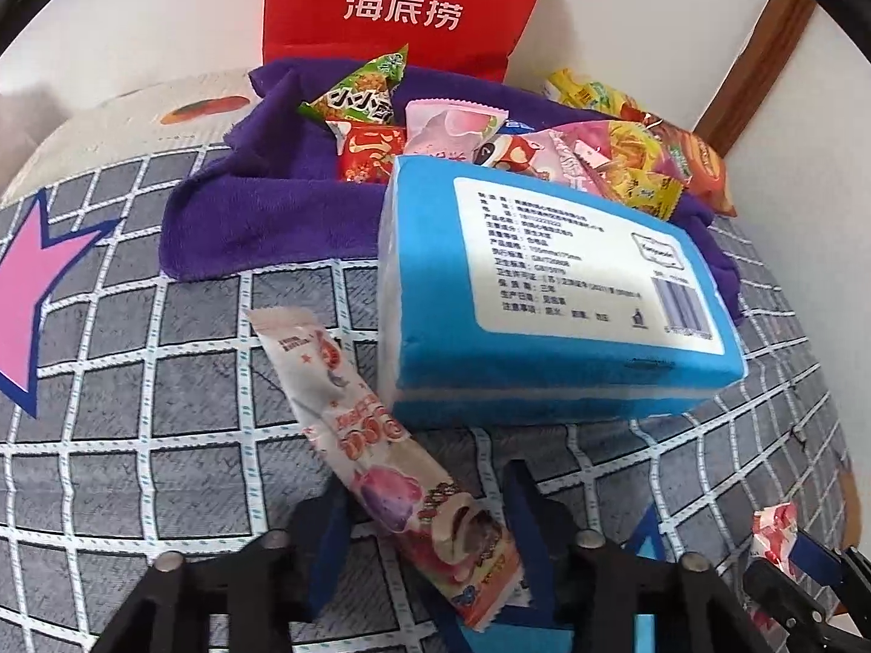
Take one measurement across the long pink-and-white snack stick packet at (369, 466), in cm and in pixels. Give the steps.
Actual span ≈ 2.3 cm
Endpoints: (347, 487), (407, 432)
Span in pixels = √((407 - 347)² + (487 - 432)²) = 81 px
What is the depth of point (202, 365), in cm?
12.5
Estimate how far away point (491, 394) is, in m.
0.11
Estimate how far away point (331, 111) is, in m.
0.17
